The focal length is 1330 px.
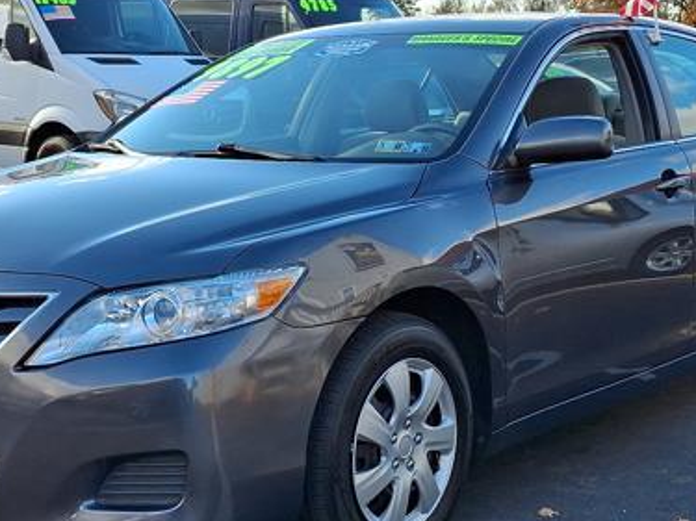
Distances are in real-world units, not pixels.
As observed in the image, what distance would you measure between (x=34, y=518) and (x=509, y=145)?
1906mm

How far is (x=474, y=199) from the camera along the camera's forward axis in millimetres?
4024

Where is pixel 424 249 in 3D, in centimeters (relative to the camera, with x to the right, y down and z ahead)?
(22, -3, 378)

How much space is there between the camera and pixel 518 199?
4.17 metres

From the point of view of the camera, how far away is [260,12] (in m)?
14.2

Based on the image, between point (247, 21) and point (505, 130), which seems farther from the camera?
point (247, 21)

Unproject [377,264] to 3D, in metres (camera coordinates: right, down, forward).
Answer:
(0.08, 0.01, 3.63)

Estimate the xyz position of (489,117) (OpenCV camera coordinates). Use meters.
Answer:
(0.45, -0.46, 4.26)

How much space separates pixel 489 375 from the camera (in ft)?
13.3

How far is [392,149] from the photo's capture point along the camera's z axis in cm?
425

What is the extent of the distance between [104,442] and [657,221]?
7.80ft

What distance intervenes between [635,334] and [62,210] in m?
2.11

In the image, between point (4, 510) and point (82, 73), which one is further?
point (82, 73)

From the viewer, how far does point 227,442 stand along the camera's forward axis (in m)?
3.26

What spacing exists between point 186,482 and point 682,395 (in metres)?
3.19

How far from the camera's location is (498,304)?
13.2 ft

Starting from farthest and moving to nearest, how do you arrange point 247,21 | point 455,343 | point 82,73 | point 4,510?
point 247,21, point 82,73, point 455,343, point 4,510

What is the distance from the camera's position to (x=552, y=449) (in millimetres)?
4993

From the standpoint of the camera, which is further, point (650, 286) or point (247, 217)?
point (650, 286)

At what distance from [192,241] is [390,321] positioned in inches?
24.6

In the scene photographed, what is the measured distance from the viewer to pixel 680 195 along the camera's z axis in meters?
4.91

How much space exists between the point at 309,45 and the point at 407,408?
178cm

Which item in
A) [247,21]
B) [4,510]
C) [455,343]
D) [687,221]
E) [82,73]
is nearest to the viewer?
[4,510]
